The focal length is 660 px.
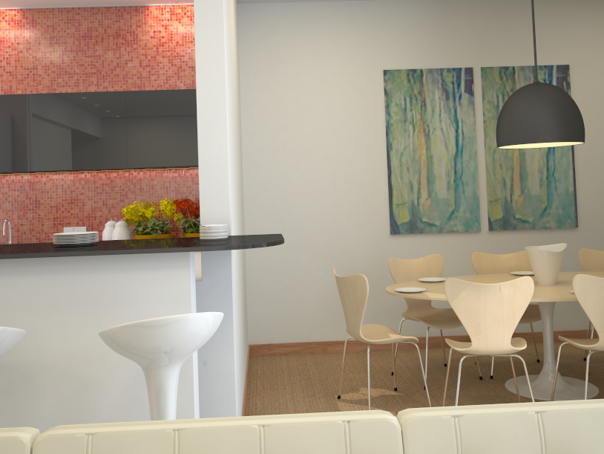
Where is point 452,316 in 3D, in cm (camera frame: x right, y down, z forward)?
(114, 68, 512)

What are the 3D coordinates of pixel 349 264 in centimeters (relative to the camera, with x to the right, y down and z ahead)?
(42, 33, 601)

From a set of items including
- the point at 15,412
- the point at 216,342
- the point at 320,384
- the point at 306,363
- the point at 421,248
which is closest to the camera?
the point at 15,412

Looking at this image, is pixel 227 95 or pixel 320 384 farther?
pixel 320 384

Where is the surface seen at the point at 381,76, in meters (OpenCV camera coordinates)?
(0.73, -1.38, 5.95)

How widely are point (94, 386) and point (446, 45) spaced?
4.50 metres

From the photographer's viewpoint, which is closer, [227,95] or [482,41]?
[227,95]

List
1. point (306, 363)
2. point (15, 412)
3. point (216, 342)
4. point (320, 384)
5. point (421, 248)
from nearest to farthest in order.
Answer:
1. point (15, 412)
2. point (216, 342)
3. point (320, 384)
4. point (306, 363)
5. point (421, 248)

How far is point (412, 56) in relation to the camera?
5954mm

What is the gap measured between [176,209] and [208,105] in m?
2.26

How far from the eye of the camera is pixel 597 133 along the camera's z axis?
6.09 meters

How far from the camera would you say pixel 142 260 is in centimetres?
281

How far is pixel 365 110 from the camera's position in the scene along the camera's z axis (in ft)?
19.5

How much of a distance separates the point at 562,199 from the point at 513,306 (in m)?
2.58

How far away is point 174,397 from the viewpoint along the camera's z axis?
247 cm

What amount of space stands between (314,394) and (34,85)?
11.9 feet

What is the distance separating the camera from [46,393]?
2812 millimetres

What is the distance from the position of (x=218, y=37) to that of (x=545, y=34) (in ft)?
12.6

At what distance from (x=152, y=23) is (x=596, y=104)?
13.6 ft

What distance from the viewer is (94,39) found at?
5.78 meters

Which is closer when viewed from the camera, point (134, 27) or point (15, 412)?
point (15, 412)

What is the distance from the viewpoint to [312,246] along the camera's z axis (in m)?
5.98

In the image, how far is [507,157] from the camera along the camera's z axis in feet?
19.8
